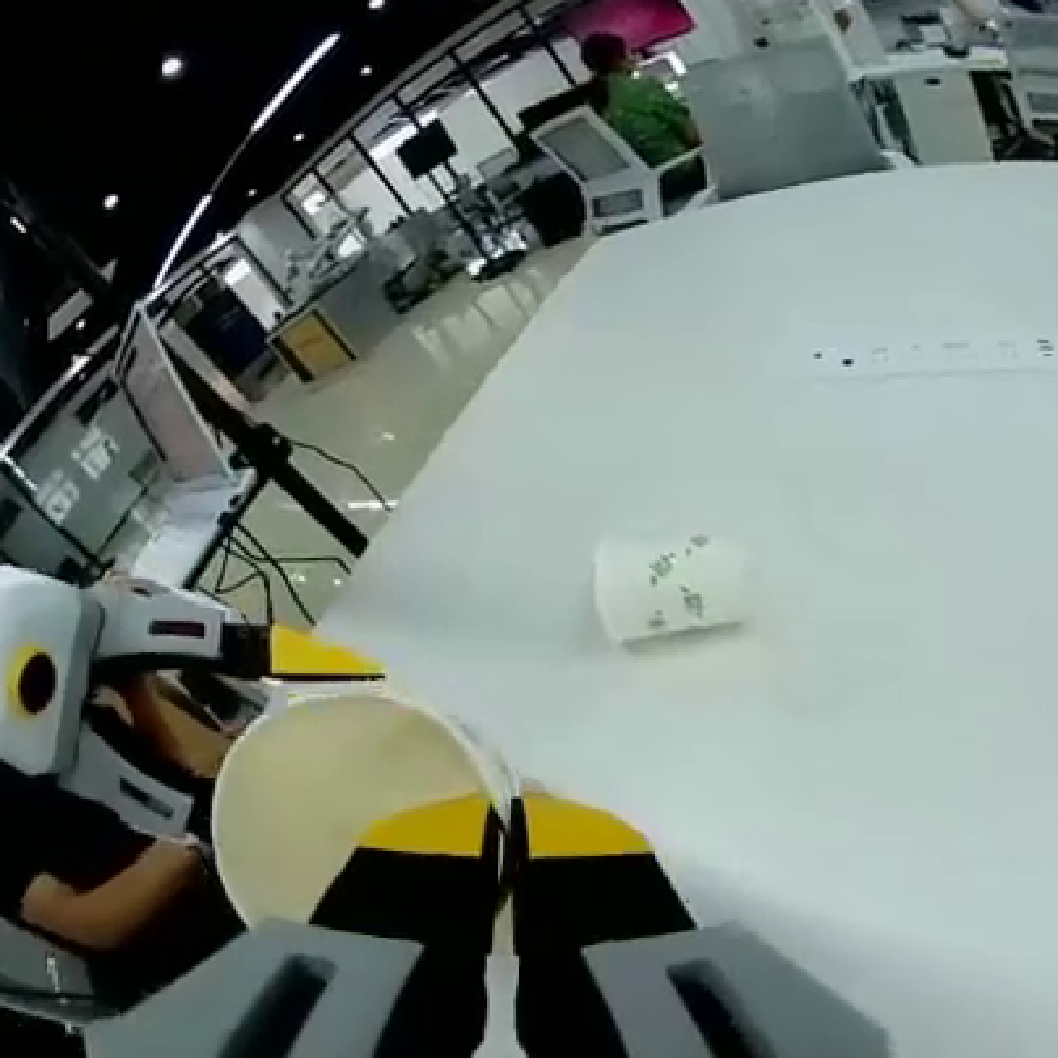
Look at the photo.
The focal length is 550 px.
Quick one: is the paper cup at 658,587 under 4 centimetres wide? -> No.
What's the depth to the paper cup at 658,587, in centimetres? -> 30.7 centimetres.
